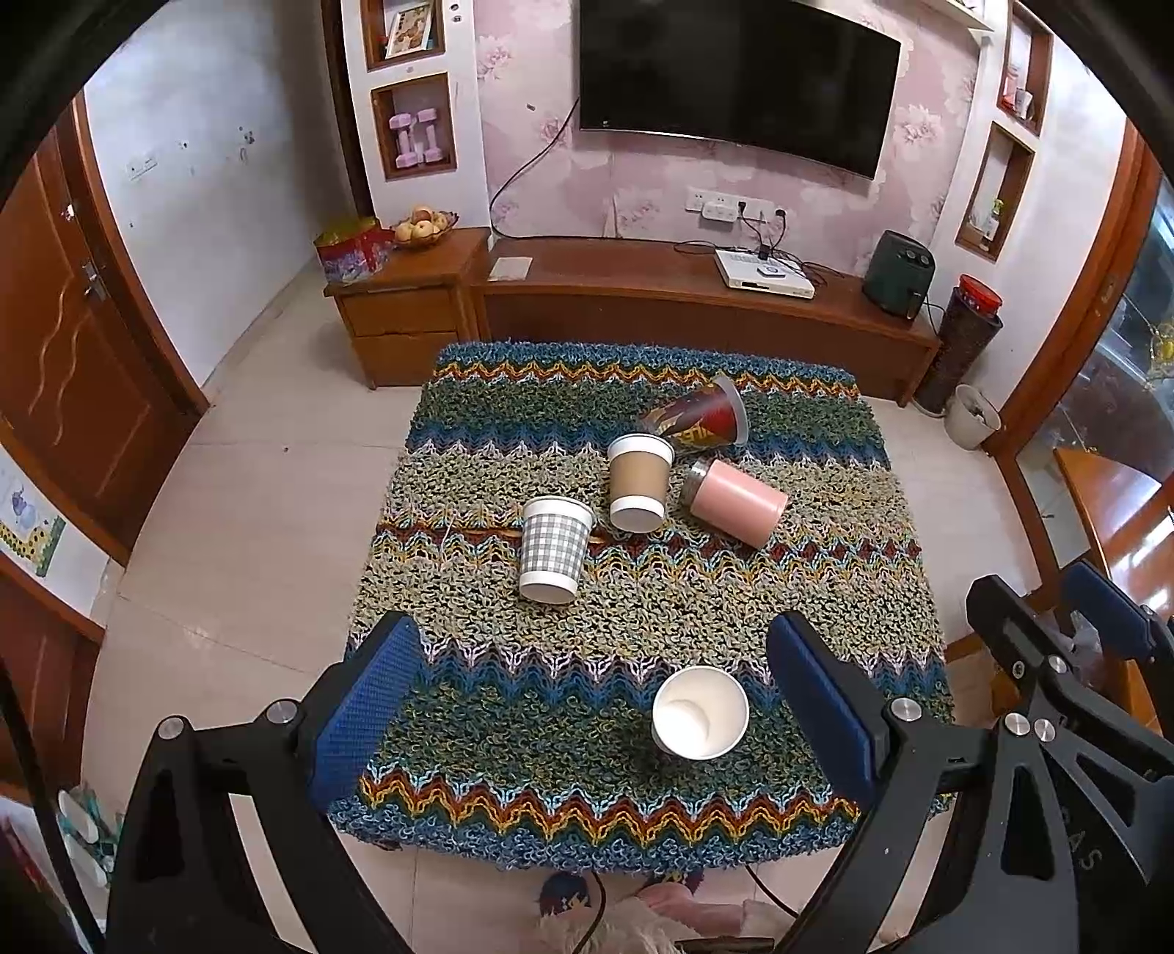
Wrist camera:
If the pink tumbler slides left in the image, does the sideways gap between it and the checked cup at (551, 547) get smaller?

Yes.

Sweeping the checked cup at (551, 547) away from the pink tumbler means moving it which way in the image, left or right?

Left.

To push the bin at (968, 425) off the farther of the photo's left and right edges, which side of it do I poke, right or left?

Right.

